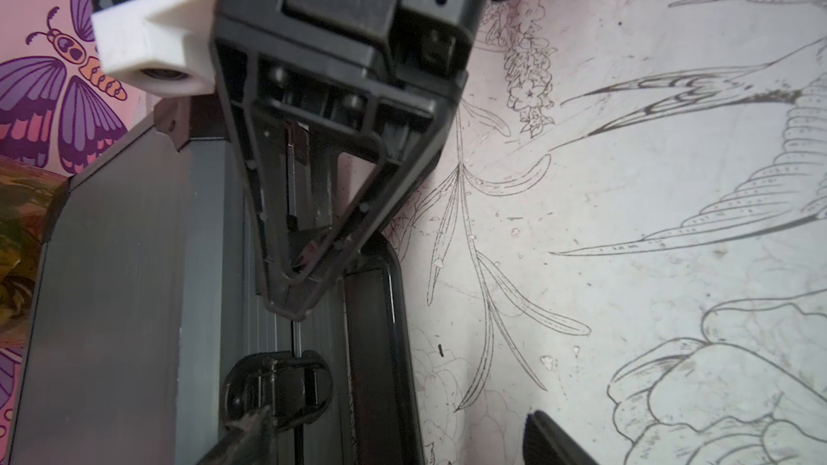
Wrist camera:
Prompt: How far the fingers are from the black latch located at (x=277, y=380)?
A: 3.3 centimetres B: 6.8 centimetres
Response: B

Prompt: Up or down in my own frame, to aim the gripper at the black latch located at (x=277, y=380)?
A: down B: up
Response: A

